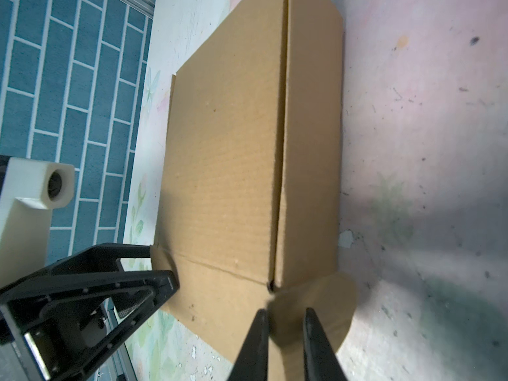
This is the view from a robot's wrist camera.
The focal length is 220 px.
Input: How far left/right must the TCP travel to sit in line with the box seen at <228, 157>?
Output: My estimate is 0.029 metres left.
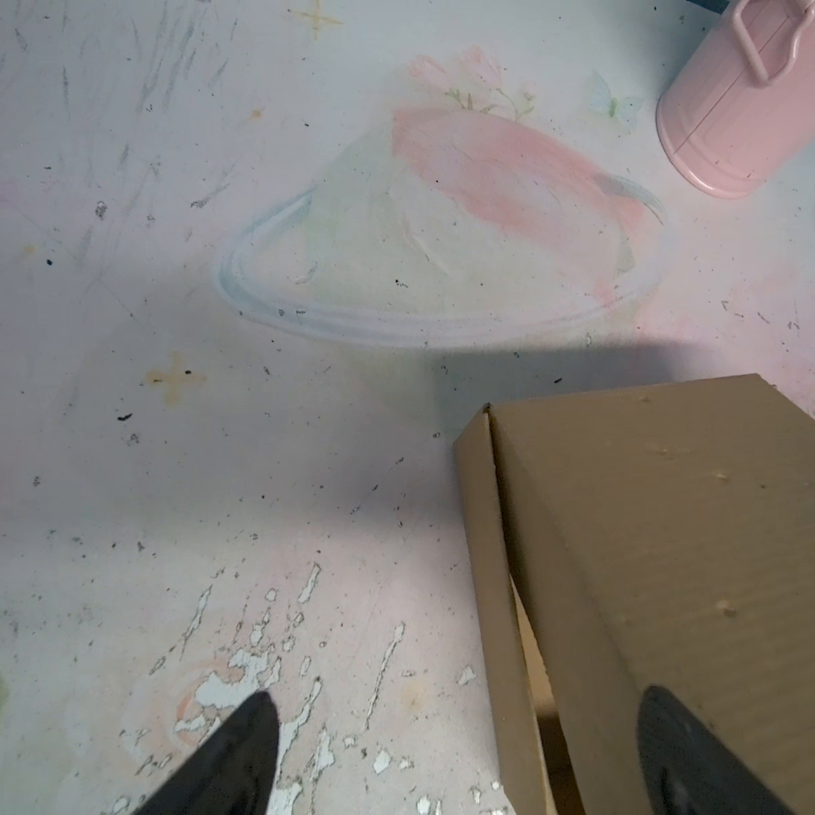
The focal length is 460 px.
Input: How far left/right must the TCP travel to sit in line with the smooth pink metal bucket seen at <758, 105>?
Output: My estimate is 0.182 metres right.
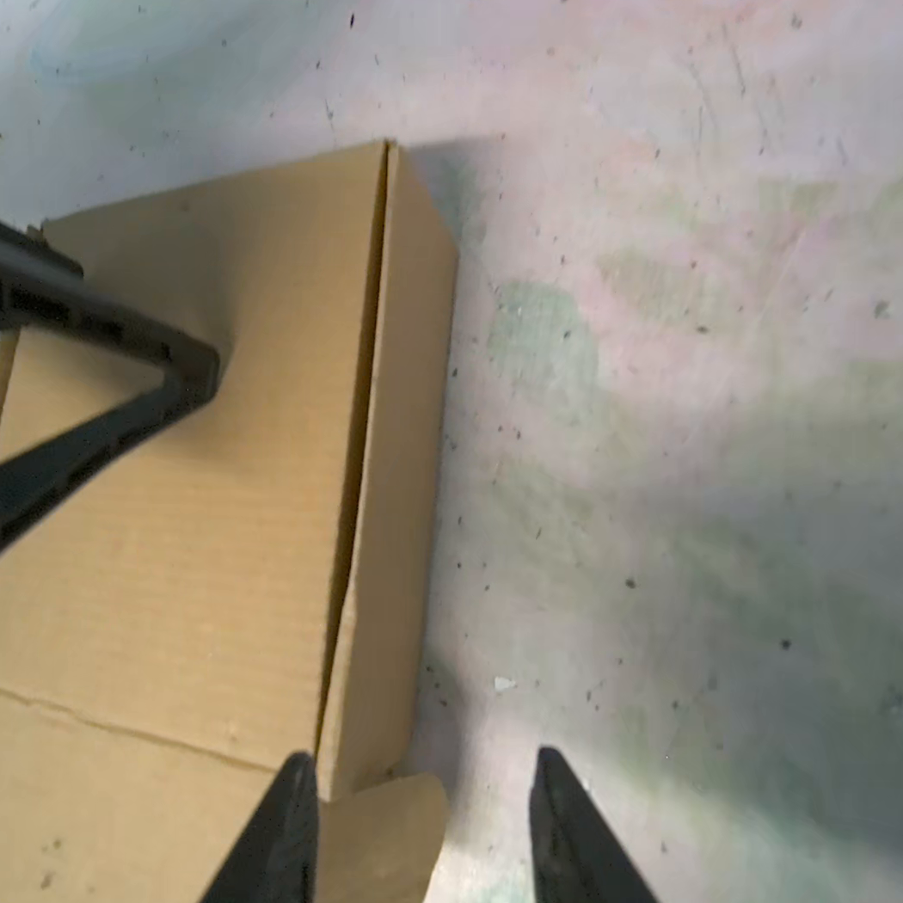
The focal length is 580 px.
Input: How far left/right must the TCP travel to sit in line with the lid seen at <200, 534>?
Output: My estimate is 0.055 metres left.
